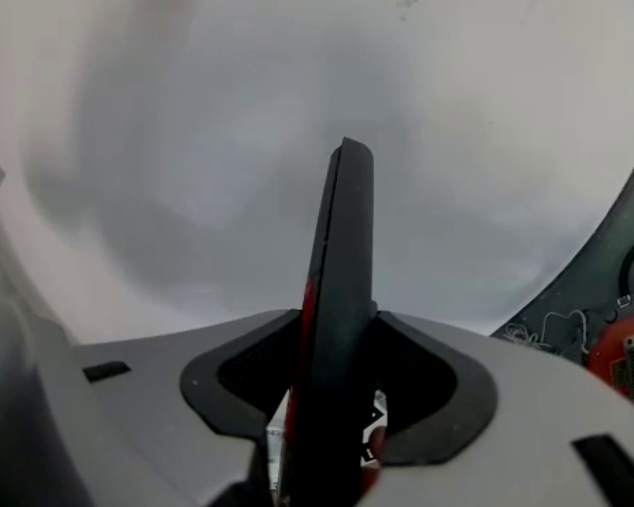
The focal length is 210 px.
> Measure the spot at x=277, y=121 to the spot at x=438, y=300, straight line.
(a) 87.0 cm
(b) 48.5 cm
(b) 48.5 cm
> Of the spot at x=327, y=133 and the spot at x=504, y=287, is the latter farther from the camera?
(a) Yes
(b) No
(a) Yes
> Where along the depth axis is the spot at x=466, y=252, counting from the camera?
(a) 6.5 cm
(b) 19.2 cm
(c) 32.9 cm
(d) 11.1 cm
(c) 32.9 cm
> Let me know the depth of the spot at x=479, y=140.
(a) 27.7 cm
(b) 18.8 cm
(b) 18.8 cm
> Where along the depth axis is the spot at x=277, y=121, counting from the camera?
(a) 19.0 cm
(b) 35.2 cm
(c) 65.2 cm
(a) 19.0 cm
